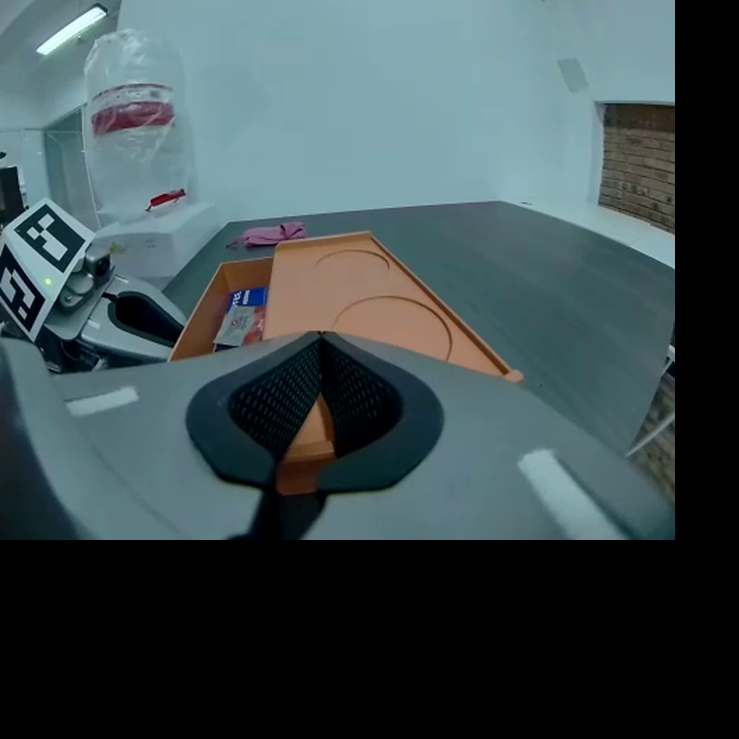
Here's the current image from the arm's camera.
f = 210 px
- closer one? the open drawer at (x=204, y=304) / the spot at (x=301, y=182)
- the open drawer at (x=204, y=304)
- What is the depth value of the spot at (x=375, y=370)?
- 78 millimeters
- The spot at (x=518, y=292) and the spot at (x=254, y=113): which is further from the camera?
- the spot at (x=254, y=113)
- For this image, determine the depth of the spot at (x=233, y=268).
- 264 millimeters
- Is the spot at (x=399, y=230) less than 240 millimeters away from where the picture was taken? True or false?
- false
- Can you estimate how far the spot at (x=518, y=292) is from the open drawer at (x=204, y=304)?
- 408 millimeters
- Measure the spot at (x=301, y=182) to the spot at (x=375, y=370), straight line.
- 655 millimeters
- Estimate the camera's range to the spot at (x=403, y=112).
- 573 millimeters
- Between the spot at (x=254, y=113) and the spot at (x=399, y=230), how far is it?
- 551 millimeters
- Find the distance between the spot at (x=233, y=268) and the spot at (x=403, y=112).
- 708 millimeters
